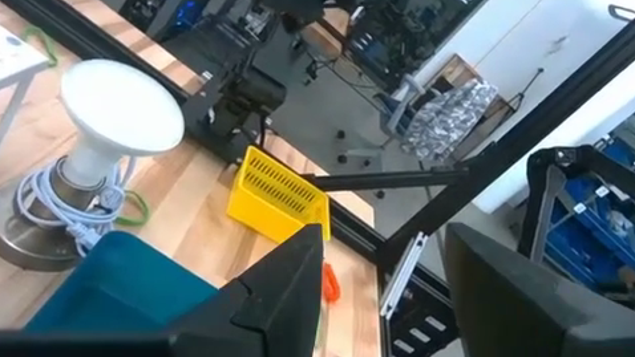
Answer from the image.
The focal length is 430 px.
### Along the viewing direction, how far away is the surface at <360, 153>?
Approximately 131.2 in.

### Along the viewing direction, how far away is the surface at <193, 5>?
Approximately 98.4 in.

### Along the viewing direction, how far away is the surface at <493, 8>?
Approximately 161.4 in.

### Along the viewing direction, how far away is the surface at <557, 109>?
Approximately 23.7 in.

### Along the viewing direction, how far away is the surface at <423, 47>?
Approximately 83.5 in.

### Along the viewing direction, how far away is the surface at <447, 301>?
Approximately 31.9 in.

